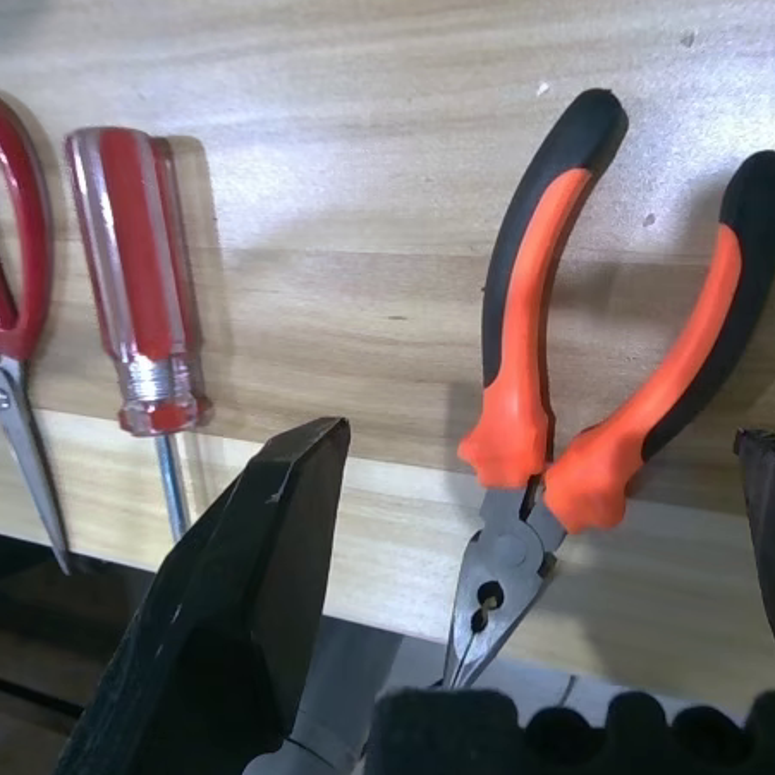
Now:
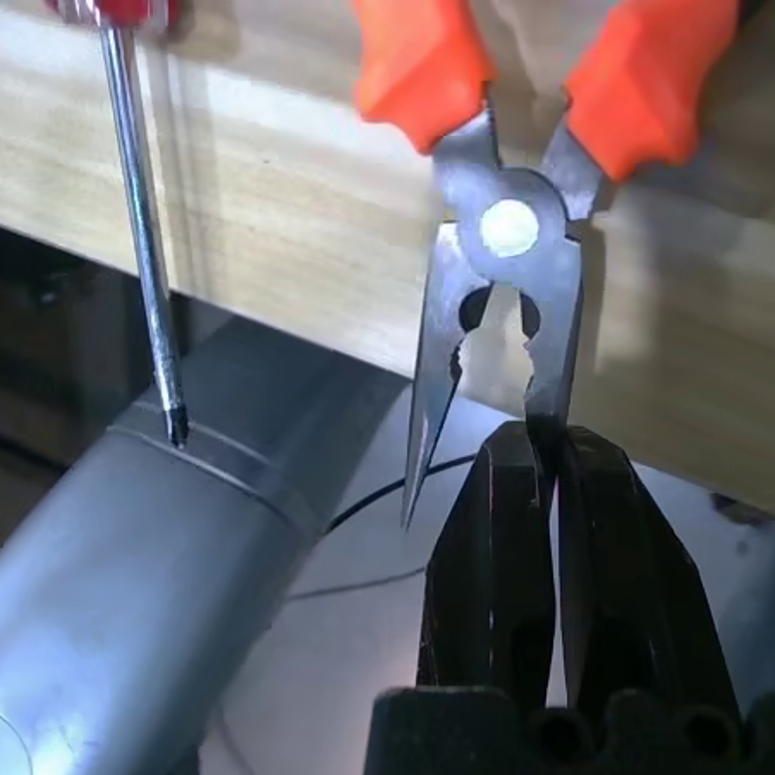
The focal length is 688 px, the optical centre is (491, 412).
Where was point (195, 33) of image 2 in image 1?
[214, 419]
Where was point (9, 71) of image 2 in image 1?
[91, 452]
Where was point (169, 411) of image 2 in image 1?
hidden
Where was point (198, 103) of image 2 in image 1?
[218, 460]
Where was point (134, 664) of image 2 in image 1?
out of view
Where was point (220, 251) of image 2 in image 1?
hidden
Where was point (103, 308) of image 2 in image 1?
hidden
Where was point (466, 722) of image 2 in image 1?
on the gripper
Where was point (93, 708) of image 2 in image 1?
out of view
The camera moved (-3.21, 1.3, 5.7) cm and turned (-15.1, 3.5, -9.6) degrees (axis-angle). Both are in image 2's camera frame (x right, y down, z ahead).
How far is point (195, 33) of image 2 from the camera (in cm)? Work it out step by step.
In image 1: (214, 419)
Lens distortion: small
Without the rotation = (214, 419) rotated by (15.1, -3.5, 9.6) degrees = (169, 178)
Disparity in y = 178 - 33 = 145 px
Pixels from centre = 178 - 412 = -234 px
Depth = (focal length × move down - pixels from centre × move ahead) / disparity = (688 × 1.3 - (-234) × 5.7) / 145 = (894.4 - (-1333.8)) / 145 = 2228.2 / 145 = 15.4 cm
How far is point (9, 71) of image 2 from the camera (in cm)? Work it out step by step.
In image 1: (91, 452)
Lens distortion: small
Without the rotation = (91, 452) rotated by (15.1, -3.5, 9.6) degrees = (32, 190)
Disparity in y = 190 - 71 = 119 px
Pixels from centre = 190 - 412 = -222 px
Depth = (focal length × move down - pixels from centre × move ahead) / disparity = (688 × 1.3 - (-222) × 5.7) / 119 = (894.4 - (-1265.4)) / 119 = 2159.8 / 119 = 18.1 cm
